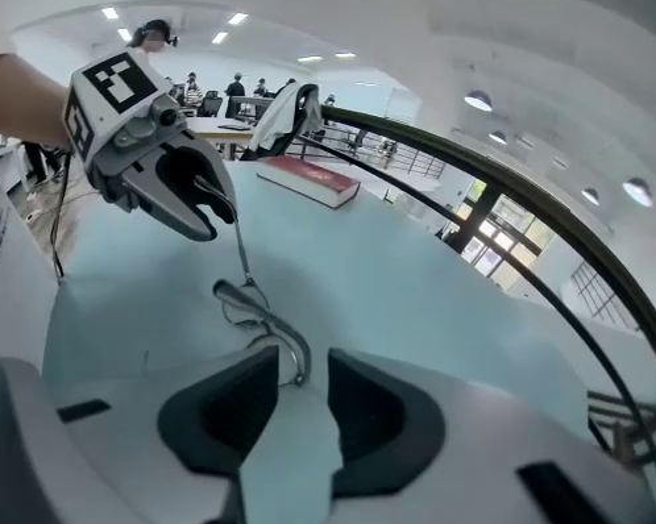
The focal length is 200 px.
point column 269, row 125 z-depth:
35 inches.
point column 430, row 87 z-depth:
141 inches.
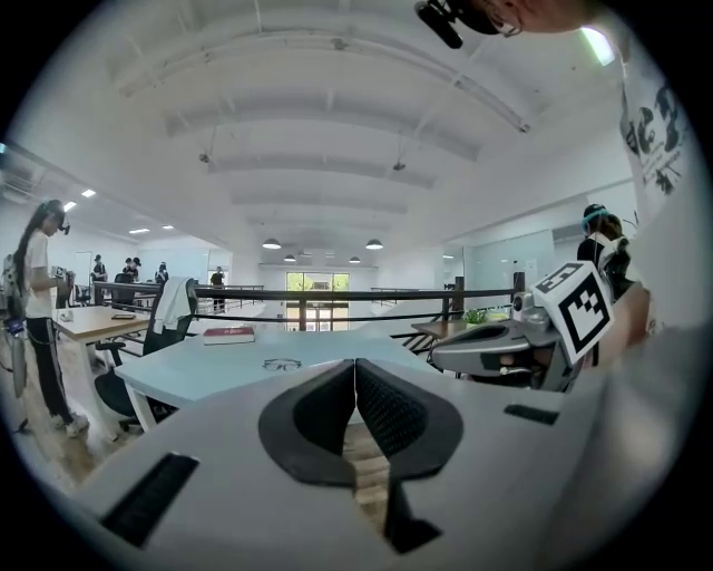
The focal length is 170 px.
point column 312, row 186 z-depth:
166 inches.
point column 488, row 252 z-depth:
174 inches.
